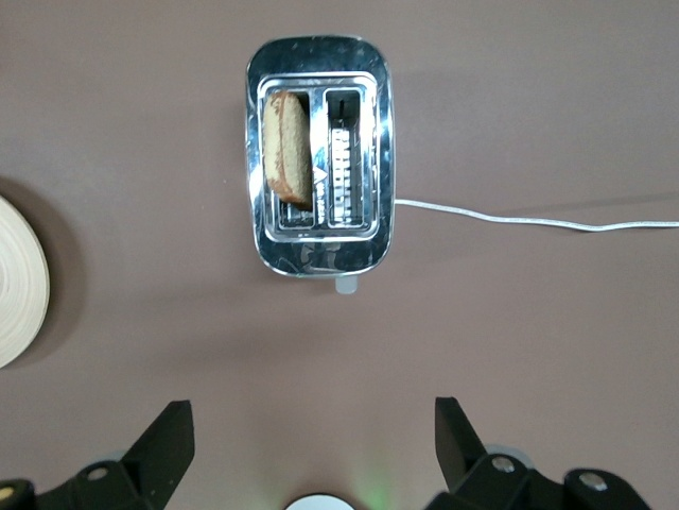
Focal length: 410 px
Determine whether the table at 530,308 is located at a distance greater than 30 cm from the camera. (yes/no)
Yes.
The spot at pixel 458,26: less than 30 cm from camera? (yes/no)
No.
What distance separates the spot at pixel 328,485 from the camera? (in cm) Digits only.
68
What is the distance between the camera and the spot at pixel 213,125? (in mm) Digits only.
591
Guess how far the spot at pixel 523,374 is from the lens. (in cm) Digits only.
65
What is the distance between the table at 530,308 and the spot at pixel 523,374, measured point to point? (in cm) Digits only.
11
